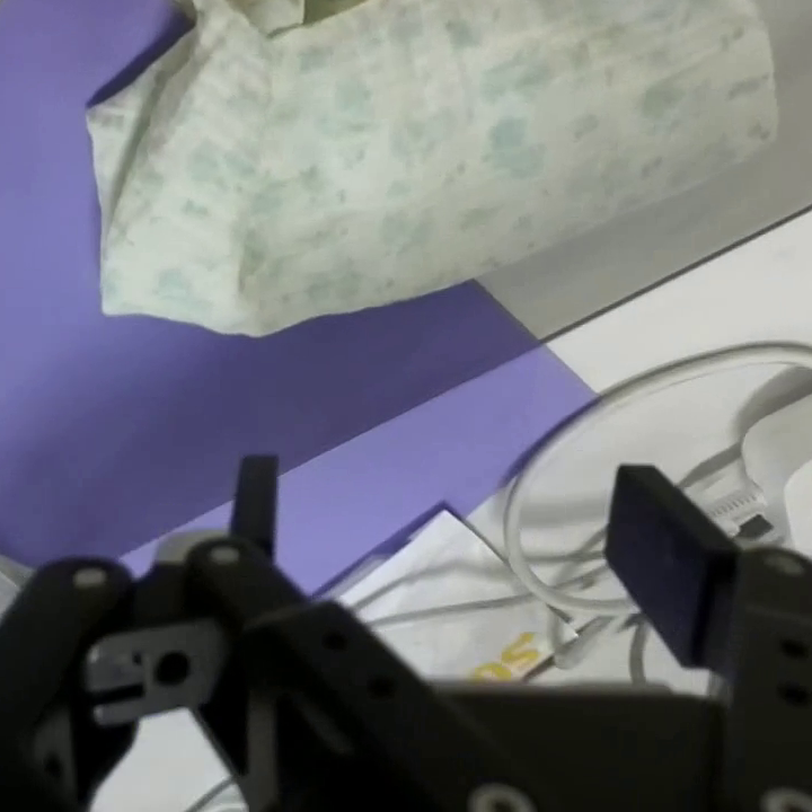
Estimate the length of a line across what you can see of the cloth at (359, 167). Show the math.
Real size ~ 26.8 cm
Opposite edges: (96, 167), (726, 167)
Size in the image = 726 - 96 = 630 px
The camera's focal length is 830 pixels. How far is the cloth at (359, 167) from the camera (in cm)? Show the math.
Distance = focal length * real size / size in the image = 830 * 26.8 / 630 = 35.3 cm
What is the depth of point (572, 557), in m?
0.488
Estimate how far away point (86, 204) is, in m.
0.329
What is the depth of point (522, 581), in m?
0.472
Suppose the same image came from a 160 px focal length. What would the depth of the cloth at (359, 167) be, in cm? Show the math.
Distance = focal length * real size / size in the image = 160 * 26.8 / 630 = 6.8 cm
